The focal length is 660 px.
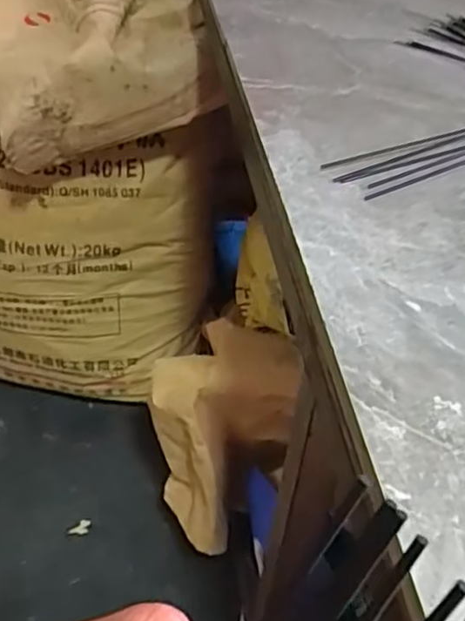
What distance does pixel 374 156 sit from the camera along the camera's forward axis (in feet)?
1.742

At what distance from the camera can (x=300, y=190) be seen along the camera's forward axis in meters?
0.500

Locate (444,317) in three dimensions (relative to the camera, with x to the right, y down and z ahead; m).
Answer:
(0.135, 0.004, 0.417)

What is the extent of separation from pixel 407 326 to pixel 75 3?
0.747 metres

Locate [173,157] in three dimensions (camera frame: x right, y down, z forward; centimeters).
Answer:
(-9.6, -25.0, 105.2)

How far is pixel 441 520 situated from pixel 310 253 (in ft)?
0.636

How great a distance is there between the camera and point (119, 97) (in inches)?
34.03

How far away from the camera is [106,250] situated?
3.617 feet

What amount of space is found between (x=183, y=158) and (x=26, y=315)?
388mm

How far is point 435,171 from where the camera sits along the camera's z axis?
52.8cm

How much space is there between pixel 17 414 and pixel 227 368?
2.121ft

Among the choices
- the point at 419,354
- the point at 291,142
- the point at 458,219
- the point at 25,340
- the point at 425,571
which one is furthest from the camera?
the point at 25,340

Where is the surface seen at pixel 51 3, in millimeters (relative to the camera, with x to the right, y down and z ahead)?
(-265, -448, 928)

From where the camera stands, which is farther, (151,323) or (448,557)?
(151,323)

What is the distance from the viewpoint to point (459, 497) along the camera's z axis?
33.1 centimetres

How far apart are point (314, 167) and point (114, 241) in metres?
0.631

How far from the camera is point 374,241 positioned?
465 millimetres

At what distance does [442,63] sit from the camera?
675mm

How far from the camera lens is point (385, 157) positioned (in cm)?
53.2

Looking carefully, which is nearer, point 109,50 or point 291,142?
point 291,142

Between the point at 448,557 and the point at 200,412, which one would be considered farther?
the point at 200,412

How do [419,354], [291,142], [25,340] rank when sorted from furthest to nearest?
[25,340], [291,142], [419,354]

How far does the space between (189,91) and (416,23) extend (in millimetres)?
316
